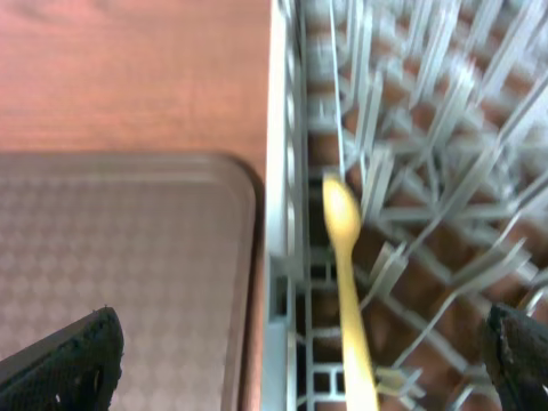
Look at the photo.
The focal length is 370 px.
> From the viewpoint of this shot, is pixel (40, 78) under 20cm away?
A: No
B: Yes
A: No
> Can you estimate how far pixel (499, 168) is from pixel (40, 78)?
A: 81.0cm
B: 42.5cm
B: 42.5cm
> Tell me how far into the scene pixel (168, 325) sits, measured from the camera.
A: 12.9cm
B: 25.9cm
B: 25.9cm
